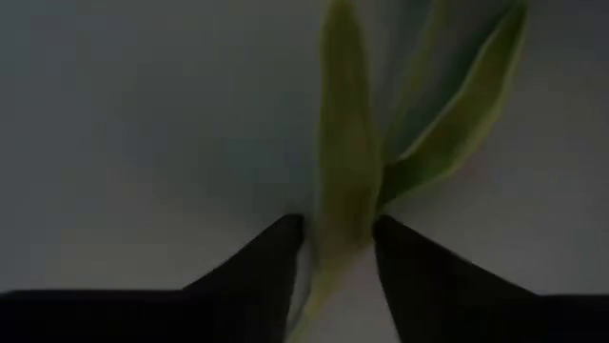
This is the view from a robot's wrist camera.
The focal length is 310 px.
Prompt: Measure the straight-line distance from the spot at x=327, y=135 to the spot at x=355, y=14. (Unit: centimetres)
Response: 3.3 cm

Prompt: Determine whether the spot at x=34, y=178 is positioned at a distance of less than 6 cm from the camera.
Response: Nope

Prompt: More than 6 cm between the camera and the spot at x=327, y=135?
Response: Yep

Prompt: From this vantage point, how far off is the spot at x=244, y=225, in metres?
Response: 0.100 m

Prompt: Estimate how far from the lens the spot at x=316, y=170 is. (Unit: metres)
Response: 0.092 m

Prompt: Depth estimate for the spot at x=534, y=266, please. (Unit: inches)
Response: 4.3 in

